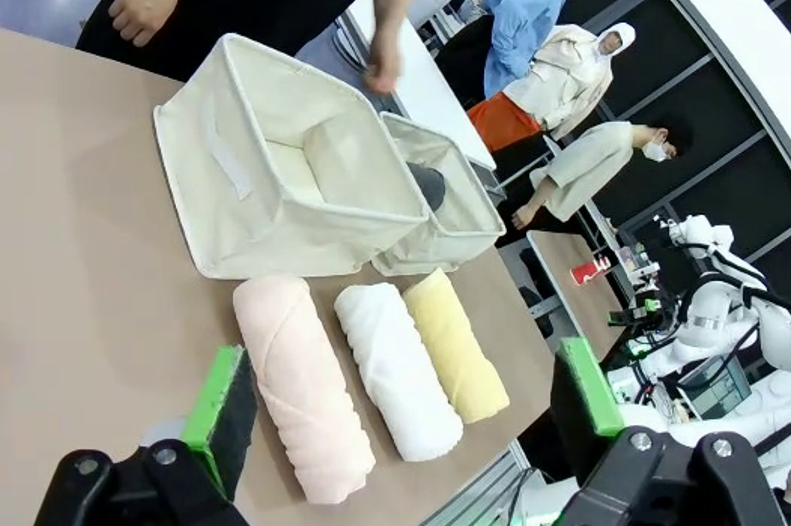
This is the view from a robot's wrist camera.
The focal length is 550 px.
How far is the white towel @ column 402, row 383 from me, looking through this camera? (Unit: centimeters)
The camera is 57.1 cm from the white towel @ column 402, row 383.
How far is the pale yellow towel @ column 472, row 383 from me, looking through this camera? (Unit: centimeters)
The camera is 69.5 cm from the pale yellow towel @ column 472, row 383.
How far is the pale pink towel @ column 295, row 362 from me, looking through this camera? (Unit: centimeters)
The camera is 46.0 cm from the pale pink towel @ column 295, row 362.
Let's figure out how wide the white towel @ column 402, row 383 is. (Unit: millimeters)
Just about 80 mm.
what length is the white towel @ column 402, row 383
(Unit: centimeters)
About 21.3 cm, I think.
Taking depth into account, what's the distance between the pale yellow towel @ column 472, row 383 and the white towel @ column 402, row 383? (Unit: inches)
Close to 6.4 in.
